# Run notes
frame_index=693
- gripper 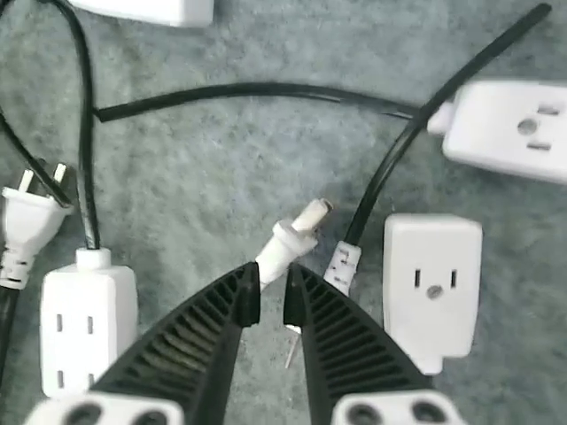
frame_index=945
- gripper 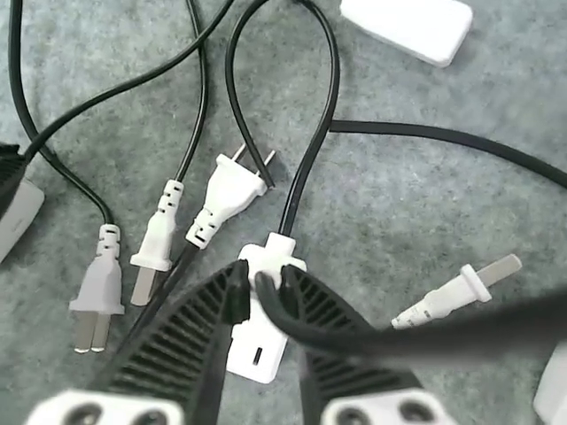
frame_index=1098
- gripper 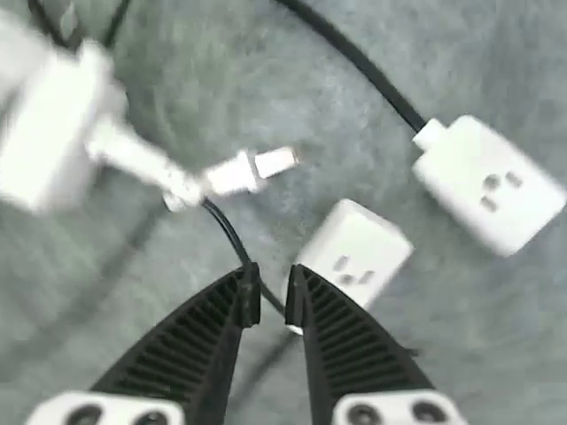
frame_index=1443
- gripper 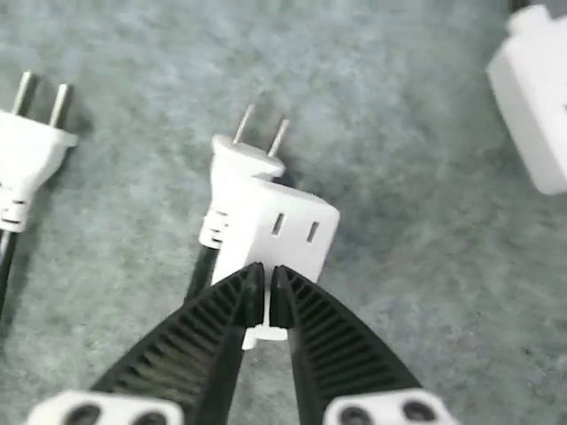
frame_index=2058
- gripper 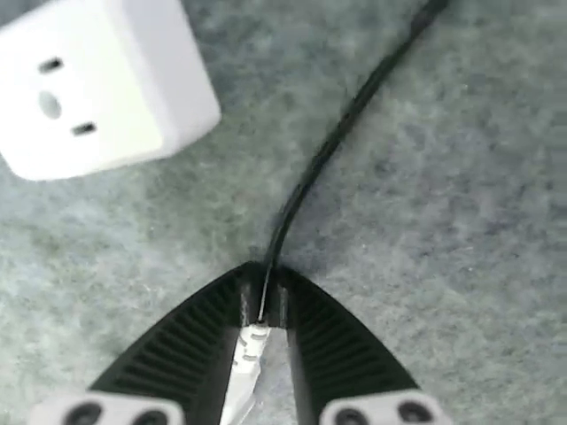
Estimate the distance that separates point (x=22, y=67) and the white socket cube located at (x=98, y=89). Just about 1.9 cm.
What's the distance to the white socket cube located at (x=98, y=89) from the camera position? About 8.0 cm from the camera.
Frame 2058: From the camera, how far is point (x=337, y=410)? Approximately 7.4 cm.
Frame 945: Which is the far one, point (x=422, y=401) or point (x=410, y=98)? That's point (x=410, y=98).
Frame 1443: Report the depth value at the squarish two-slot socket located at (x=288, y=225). I'd estimate 13.9 cm.
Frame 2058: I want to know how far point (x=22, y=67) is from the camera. Roughly 8.4 cm from the viewpoint.
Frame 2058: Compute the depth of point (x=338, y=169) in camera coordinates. About 10.9 cm from the camera.
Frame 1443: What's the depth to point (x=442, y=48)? Point (x=442, y=48) sits about 14.5 cm away.
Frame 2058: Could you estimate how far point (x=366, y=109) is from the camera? That's 10.2 cm.
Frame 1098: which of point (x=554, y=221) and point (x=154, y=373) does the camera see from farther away Point (x=554, y=221), it's more distant.
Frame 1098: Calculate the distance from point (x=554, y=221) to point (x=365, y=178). ~9.9 cm
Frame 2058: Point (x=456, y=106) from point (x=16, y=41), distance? The distance is about 9.9 cm.
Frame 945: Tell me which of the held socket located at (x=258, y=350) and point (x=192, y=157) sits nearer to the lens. Going with the held socket located at (x=258, y=350).
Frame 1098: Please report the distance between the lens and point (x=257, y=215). 17.3 cm from the camera.
